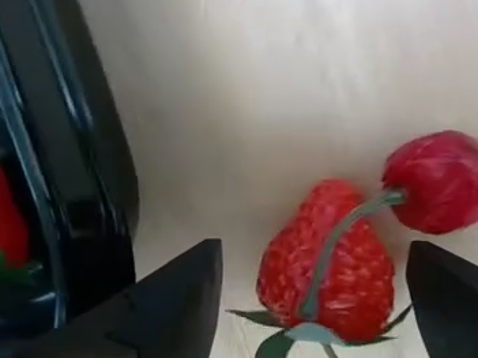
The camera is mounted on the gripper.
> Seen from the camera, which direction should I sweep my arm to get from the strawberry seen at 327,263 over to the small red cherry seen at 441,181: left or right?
right
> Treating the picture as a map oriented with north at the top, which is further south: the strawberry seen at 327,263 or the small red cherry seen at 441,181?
the strawberry
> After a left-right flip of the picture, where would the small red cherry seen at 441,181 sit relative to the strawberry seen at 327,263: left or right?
left
